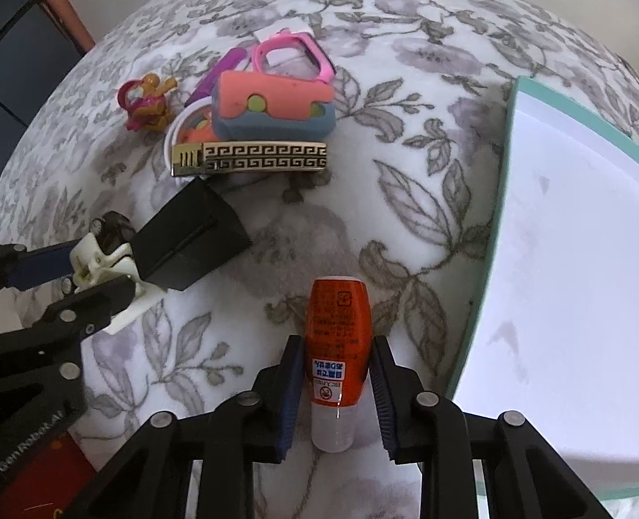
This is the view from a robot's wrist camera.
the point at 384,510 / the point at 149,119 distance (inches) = 11.9
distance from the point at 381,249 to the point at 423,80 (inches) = 5.3
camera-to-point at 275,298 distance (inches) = 5.6
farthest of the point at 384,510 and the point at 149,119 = point at 149,119
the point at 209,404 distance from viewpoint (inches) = 5.1
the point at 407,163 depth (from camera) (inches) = 6.0
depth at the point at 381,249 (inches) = 5.5
